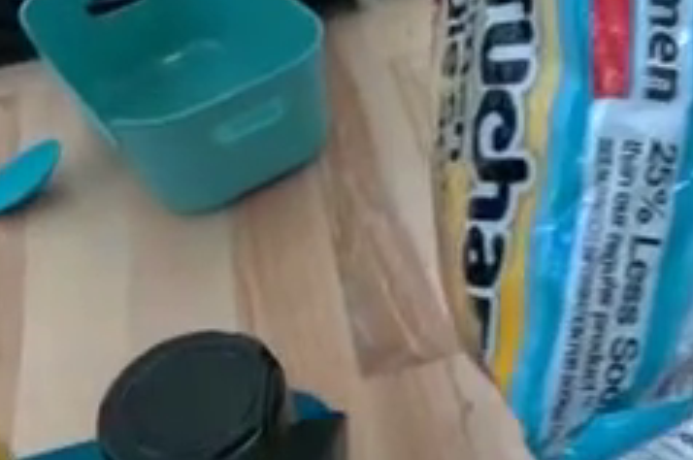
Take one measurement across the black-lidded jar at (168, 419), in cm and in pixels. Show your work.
Actual size ≈ 4.3 cm
Edge pixels: (107, 455), (275, 358)
Size in pixels = sqrt((275 - 107)^2 + (455 - 358)^2) = 194 px
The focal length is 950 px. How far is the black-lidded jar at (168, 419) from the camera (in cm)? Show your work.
Depth = focal length * actual size / size in pixels = 950 * 4.3 / 194 = 21.1 cm
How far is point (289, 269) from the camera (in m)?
0.403
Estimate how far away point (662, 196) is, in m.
0.118
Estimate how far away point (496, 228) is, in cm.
12.8
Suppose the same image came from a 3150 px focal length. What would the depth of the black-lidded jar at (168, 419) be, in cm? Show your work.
Depth = focal length * actual size / size in pixels = 3150 * 4.3 / 194 = 69.8 cm
